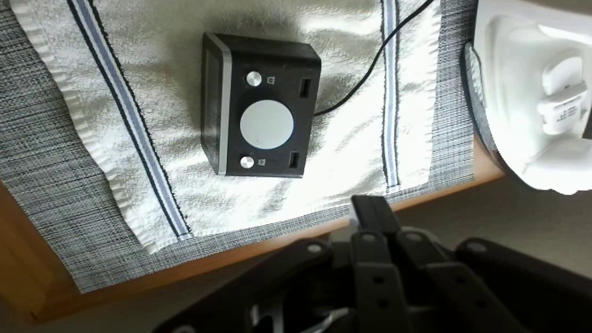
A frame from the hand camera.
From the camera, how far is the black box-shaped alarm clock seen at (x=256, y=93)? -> 27.2 cm
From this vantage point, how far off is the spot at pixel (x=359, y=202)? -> 15.8 cm
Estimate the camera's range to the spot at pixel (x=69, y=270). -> 40.1 cm
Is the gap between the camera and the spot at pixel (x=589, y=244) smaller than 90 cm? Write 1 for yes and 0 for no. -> 1
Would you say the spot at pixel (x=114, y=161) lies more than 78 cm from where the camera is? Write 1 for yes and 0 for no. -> 0
